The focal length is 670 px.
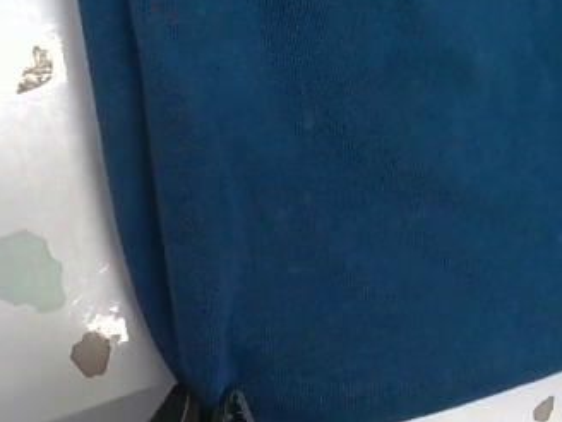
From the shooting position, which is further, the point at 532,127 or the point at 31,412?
the point at 532,127

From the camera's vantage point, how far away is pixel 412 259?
0.558 feet

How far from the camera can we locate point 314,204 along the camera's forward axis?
0.157m

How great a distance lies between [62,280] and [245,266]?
40 millimetres

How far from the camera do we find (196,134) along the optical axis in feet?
0.455

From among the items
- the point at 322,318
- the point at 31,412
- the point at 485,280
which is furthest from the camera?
the point at 485,280

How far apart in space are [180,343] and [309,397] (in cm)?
3.6

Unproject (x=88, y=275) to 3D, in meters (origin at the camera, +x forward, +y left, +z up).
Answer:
(0.135, 0.040, -0.013)

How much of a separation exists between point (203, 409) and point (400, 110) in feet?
0.280

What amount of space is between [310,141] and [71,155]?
0.177 ft

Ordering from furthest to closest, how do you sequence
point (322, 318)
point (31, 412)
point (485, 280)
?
1. point (485, 280)
2. point (322, 318)
3. point (31, 412)

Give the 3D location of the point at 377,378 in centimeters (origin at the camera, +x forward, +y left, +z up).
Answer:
(16.6, -2.4, -4.2)

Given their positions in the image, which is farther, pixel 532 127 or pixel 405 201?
pixel 532 127

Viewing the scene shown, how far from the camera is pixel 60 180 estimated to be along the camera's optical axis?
0.132 metres

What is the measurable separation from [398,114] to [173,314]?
0.073 metres

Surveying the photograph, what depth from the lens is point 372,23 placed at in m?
0.160

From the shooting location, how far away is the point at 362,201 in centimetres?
16.3

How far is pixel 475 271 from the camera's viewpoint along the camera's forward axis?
180mm

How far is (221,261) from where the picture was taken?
14.3 centimetres

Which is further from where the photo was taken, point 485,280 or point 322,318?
point 485,280

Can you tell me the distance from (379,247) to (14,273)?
0.279ft

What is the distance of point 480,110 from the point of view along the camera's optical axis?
0.587 feet

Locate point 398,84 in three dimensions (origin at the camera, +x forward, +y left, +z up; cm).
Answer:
(16.6, -2.8, 3.0)
